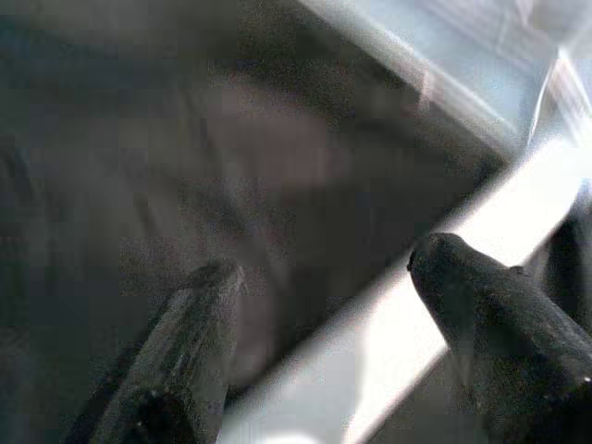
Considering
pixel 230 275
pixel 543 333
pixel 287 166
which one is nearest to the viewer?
pixel 543 333

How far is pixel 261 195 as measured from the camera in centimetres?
20.1

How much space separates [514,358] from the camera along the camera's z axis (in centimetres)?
6.4

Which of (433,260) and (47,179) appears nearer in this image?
(433,260)

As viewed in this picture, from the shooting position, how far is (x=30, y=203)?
166 mm

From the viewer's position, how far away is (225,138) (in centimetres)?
22.3

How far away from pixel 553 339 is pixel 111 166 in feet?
0.638

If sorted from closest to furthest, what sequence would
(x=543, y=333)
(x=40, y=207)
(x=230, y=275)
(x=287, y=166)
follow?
1. (x=543, y=333)
2. (x=230, y=275)
3. (x=40, y=207)
4. (x=287, y=166)

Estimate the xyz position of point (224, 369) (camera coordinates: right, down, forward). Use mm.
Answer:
(-16, 32, 81)

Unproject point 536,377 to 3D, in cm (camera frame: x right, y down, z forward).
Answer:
(3.8, 2.5, 6.0)

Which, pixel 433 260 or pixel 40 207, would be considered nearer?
pixel 433 260

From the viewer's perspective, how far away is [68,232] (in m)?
0.162

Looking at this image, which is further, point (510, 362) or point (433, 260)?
point (433, 260)

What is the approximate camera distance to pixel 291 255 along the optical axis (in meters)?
0.179

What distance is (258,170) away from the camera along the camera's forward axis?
0.213 metres

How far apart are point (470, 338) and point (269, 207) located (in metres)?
0.134

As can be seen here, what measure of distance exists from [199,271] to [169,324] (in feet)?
0.079

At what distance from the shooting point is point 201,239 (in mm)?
175

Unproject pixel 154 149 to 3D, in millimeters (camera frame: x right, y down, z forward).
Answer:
(-79, -39, 204)

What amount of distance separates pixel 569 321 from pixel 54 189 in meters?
0.197

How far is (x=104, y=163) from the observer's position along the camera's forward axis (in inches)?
7.47

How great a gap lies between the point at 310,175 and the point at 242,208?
0.050m
